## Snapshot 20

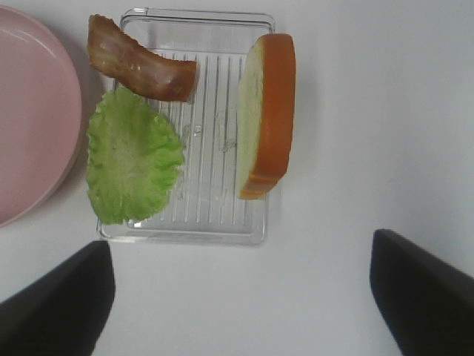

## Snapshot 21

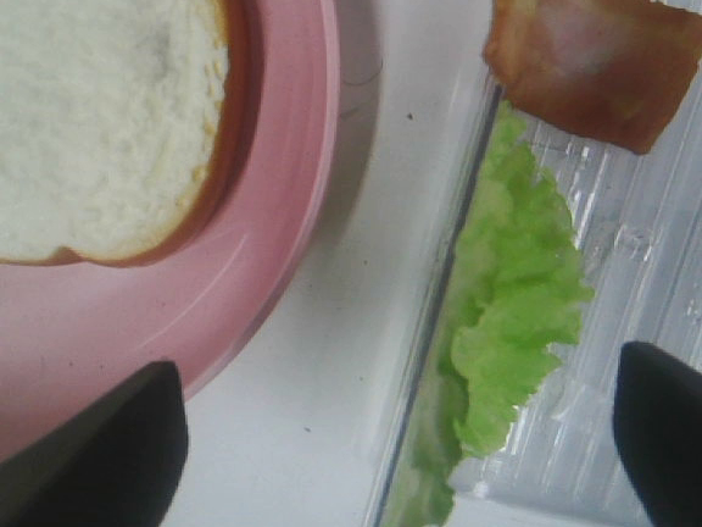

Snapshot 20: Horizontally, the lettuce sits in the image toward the left.
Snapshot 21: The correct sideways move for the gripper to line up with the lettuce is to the right.
